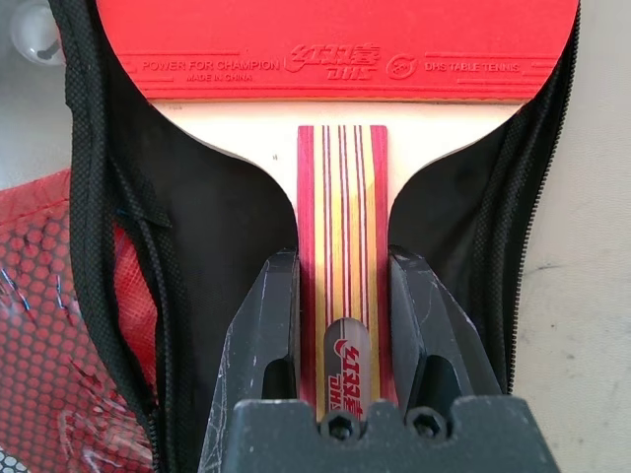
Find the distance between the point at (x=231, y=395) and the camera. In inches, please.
Its depth is about 2.6 in.
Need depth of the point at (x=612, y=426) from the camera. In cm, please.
I'd estimate 13.9 cm.
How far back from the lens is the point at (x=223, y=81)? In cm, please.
That's 10.7 cm.
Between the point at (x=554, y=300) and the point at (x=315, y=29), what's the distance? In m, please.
About 0.124 m, straight-line.
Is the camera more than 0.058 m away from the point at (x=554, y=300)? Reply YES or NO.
YES
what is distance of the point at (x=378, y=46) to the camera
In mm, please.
Roughly 109 mm.
